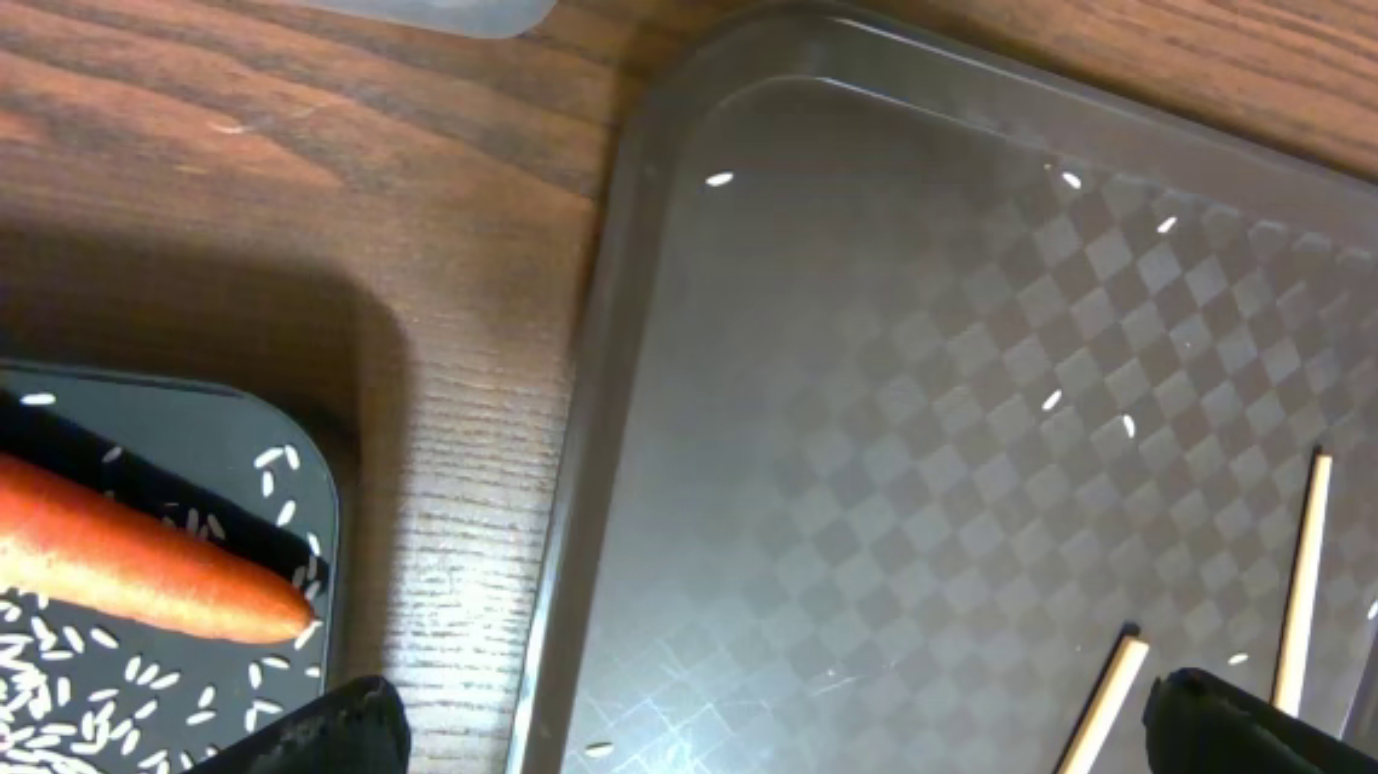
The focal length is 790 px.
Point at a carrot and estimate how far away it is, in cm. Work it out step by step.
Position in the image: (88, 555)
Edge pixels: (123, 616), (160, 526)
Size in pixels = sqrt((160 - 123)**2 + (616 - 526)**2) = 97 px
Real size ~ 2.1 cm
Distance from the camera = focal length * real size / size in pixels = 790 * 2.1 / 97 = 17.1 cm
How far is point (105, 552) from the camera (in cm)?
16.8
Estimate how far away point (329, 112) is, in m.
0.181
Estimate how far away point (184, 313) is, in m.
0.182
